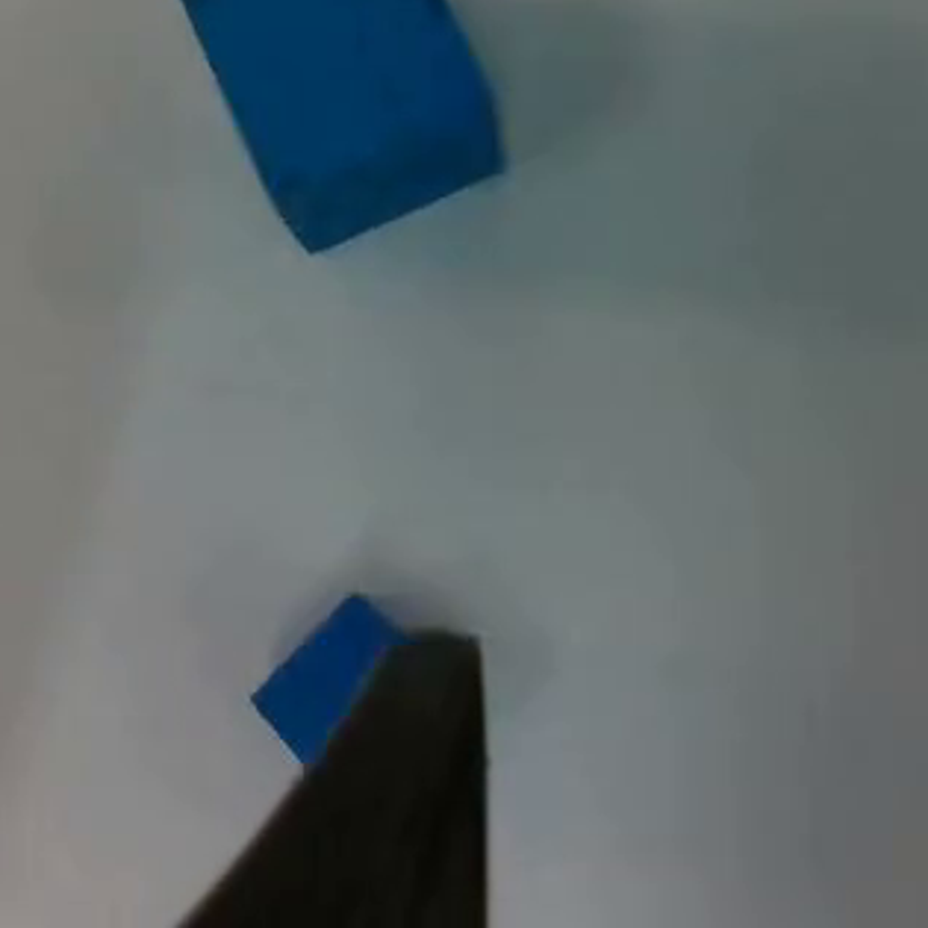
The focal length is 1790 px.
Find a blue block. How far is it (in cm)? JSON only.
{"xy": [357, 89], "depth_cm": 34.6}
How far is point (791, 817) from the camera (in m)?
0.361
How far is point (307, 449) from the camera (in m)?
0.380
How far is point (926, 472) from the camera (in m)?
0.377
